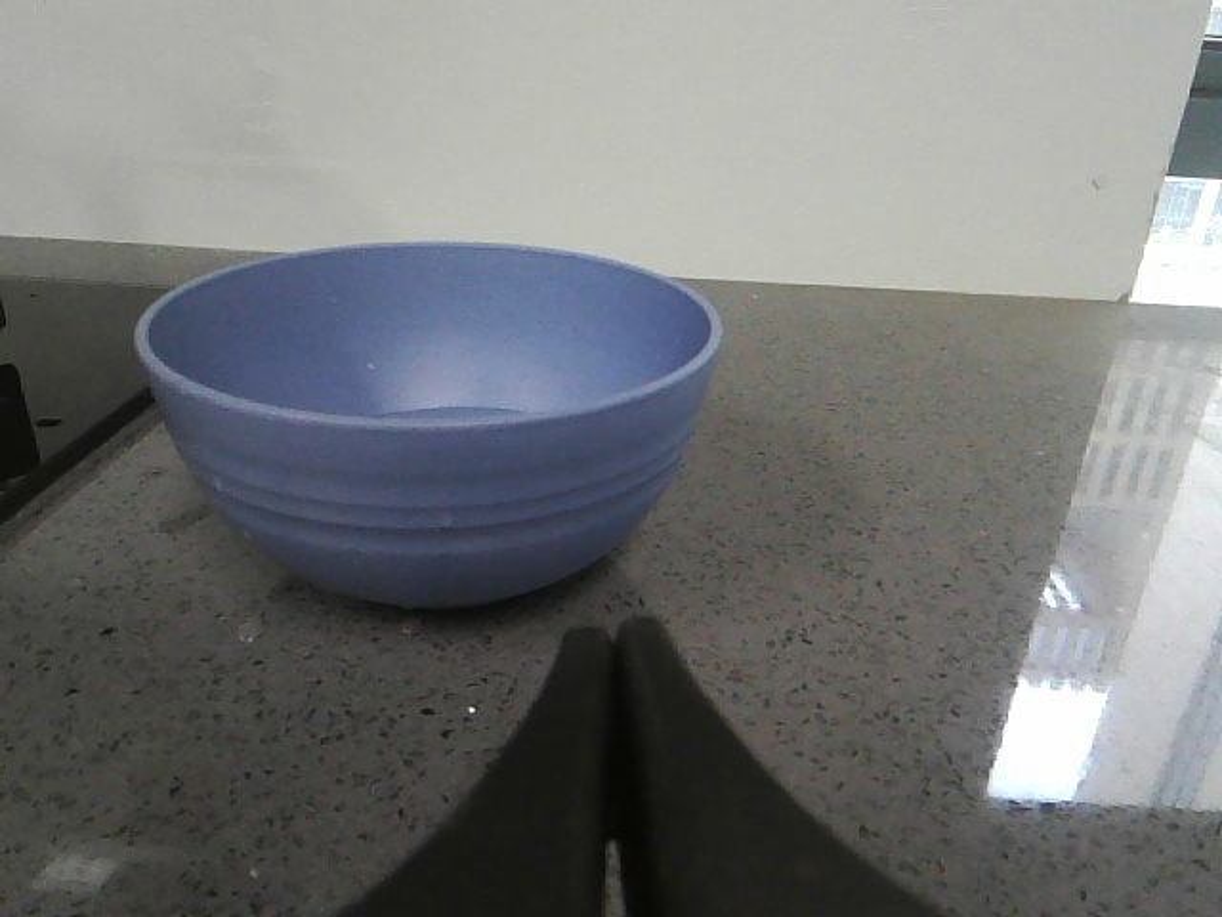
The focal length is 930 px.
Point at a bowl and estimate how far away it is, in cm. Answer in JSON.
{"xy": [464, 358], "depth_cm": 33.0}
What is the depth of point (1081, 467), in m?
0.357
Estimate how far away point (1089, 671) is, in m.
0.245
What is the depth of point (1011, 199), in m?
0.541
